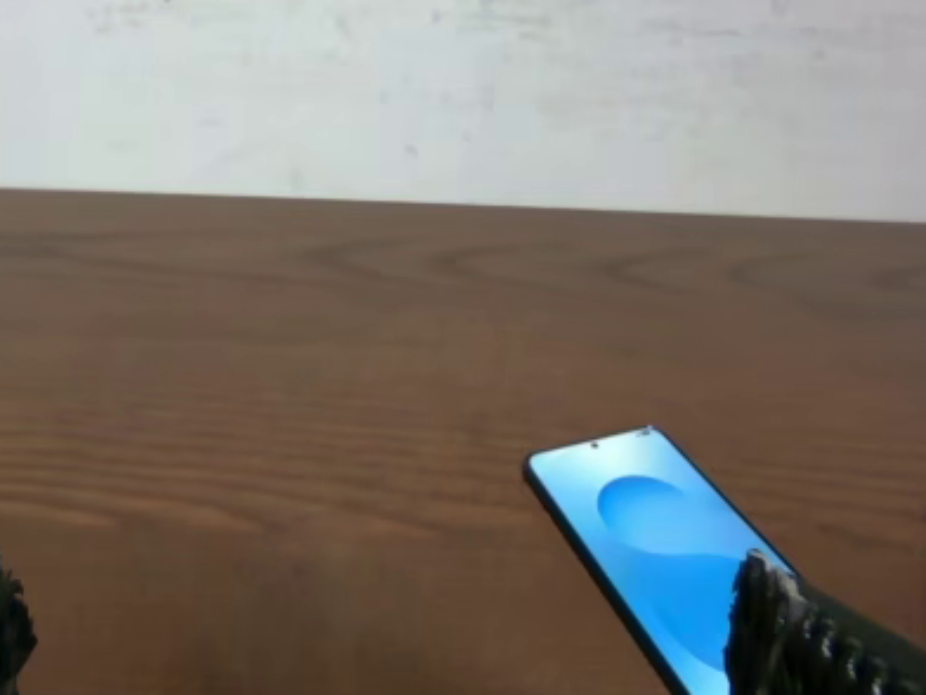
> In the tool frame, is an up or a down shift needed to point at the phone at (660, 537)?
Down.
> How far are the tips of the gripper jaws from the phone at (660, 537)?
Approximately 10 inches.
